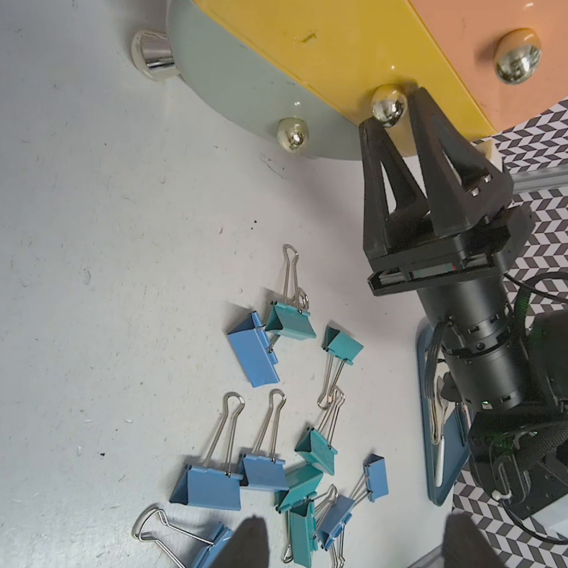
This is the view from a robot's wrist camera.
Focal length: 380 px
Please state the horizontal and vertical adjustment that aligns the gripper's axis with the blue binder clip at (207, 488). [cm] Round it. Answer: 9 cm left; 15 cm down.
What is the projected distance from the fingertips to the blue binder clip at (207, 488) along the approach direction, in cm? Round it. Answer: Around 13 cm.
